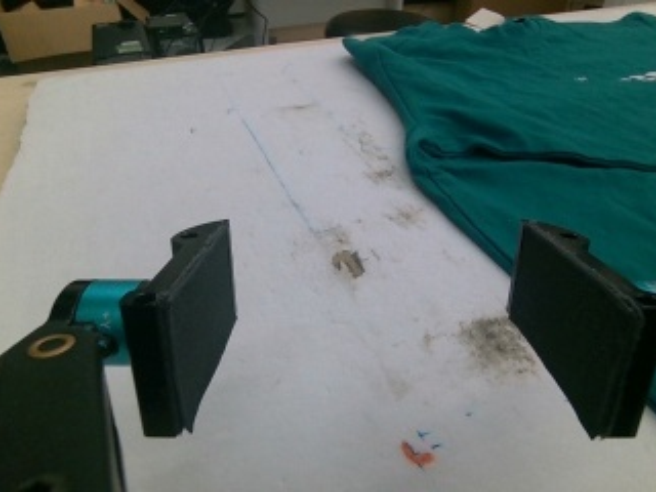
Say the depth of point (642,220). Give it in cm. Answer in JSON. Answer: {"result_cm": 19.9}
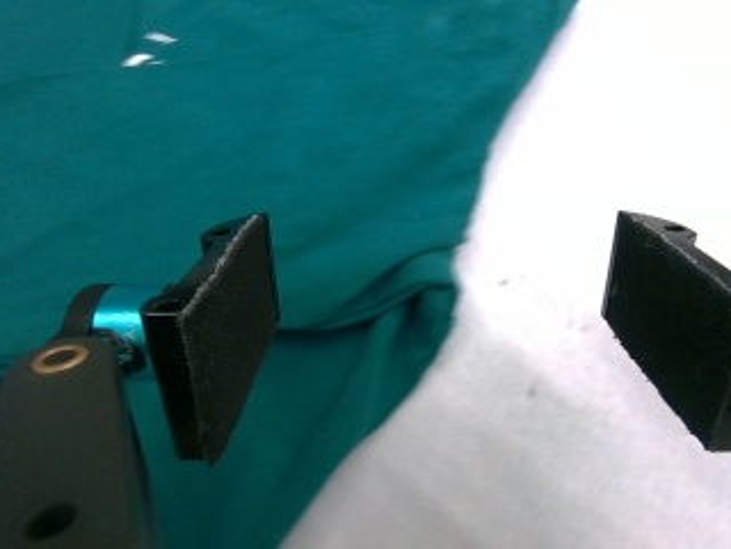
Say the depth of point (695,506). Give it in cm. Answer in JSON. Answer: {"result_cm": 10.6}
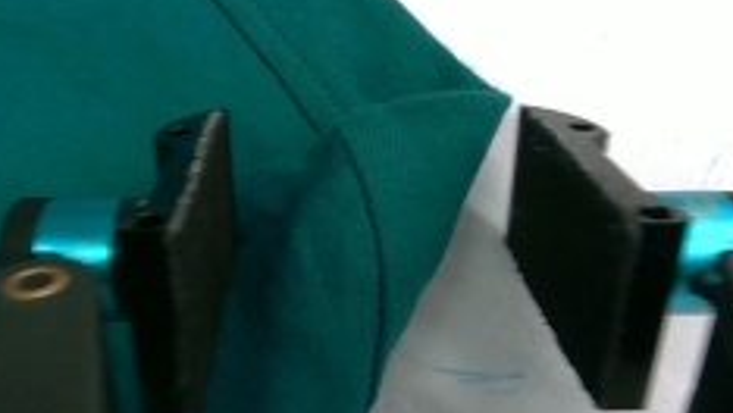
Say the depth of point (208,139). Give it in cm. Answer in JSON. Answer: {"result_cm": 8.7}
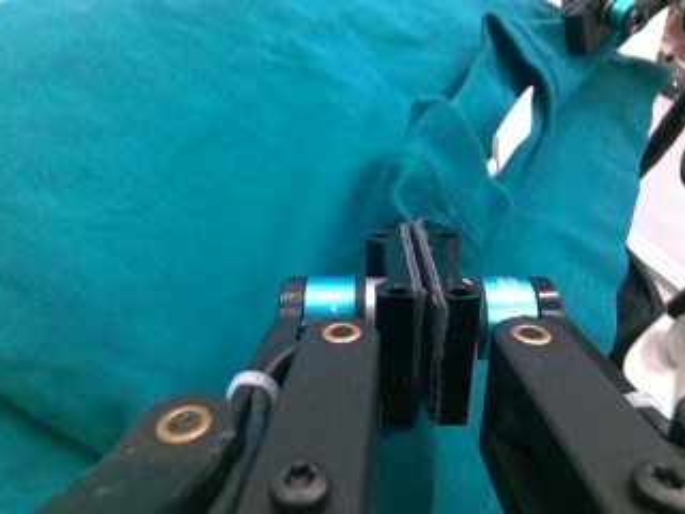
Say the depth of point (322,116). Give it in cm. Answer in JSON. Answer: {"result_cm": 17.6}
